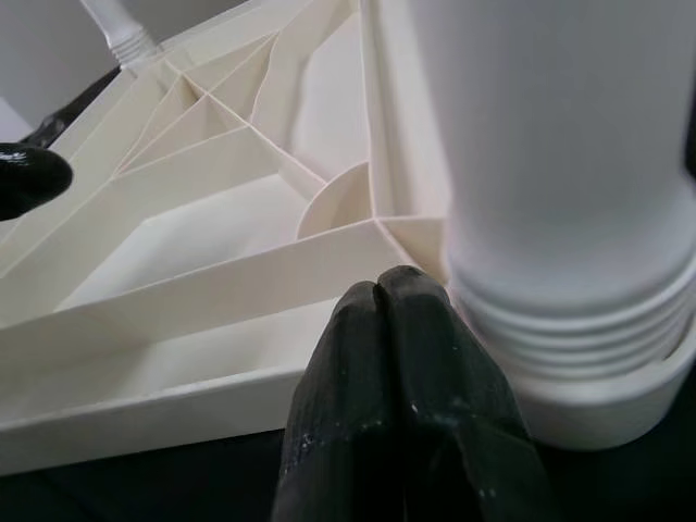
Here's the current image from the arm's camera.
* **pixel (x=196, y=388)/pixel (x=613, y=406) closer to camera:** pixel (x=613, y=406)
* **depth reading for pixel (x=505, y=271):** 7.6 centimetres
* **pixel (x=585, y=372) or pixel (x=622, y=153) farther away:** pixel (x=585, y=372)
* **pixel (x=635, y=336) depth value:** 7.6 centimetres
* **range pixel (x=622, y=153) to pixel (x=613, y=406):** 5.3 centimetres
